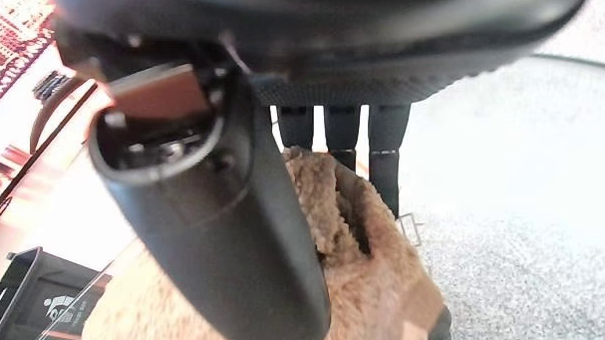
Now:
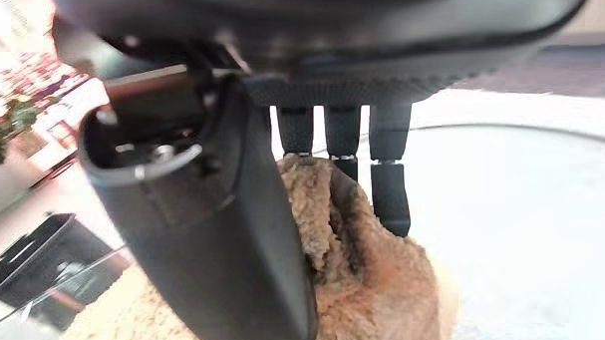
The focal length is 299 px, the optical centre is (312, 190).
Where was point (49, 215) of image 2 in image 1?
[13, 257]
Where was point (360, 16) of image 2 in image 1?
on the gripper
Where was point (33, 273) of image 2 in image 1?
[20, 317]
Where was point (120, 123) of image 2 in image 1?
on the gripper
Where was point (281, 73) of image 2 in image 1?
on the gripper
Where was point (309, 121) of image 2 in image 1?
on the gripper
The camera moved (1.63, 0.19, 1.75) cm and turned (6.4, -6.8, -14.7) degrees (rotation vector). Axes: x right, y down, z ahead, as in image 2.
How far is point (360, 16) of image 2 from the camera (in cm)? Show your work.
Match in image 1: it moves with the camera, so can't triangulate
Estimated depth ~ 4.8 cm
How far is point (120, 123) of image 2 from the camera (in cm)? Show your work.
Match in image 1: it moves with the camera, so can't triangulate
Estimated depth ~ 5.6 cm
